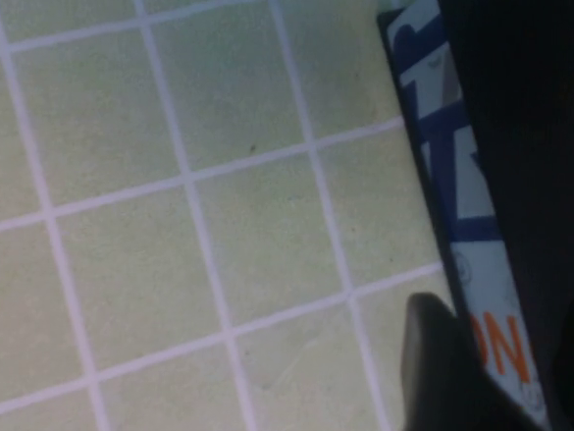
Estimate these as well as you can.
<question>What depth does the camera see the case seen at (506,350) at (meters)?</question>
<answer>It's roughly 0.176 m from the lens.</answer>
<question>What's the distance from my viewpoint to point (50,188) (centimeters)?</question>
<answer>Its depth is about 17.3 cm.</answer>
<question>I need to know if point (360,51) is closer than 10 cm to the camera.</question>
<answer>no</answer>
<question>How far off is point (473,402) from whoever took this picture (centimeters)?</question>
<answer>About 7.8 cm.</answer>
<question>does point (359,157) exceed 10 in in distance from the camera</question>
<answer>no</answer>
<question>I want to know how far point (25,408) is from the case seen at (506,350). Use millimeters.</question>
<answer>Around 139 mm.</answer>
